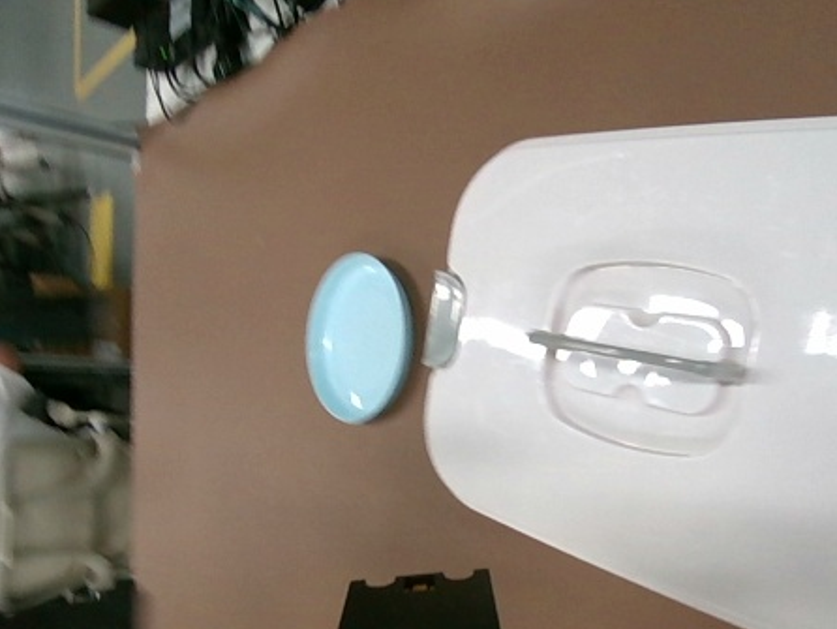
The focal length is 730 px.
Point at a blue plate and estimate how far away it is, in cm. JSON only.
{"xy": [357, 325], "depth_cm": 78.9}
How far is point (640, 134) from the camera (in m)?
0.386
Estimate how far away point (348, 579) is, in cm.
82.0
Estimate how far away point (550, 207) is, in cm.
42.5
